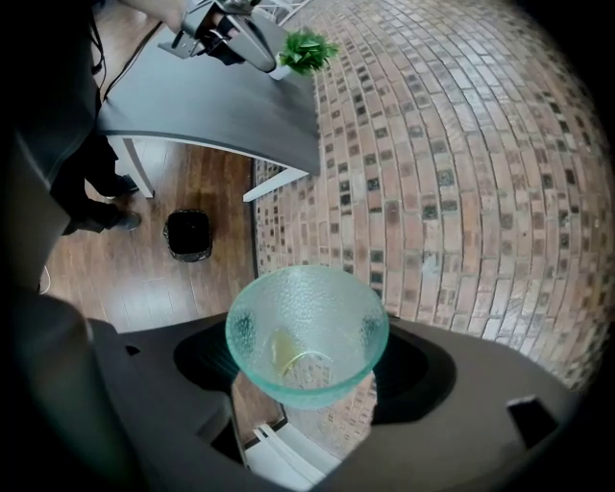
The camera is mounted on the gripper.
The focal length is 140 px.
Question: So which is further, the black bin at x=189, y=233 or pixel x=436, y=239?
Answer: That would be the black bin at x=189, y=233.

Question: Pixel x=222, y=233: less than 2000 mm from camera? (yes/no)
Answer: Yes.

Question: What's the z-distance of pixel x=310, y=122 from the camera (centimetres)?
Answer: The camera is 58.3 cm from pixel x=310, y=122.

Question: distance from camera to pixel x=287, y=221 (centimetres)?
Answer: 82.5 cm or so.

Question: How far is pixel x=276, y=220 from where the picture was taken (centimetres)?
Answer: 90.4 cm, roughly.

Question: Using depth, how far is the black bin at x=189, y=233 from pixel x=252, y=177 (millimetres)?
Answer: Around 665 mm, point to point.

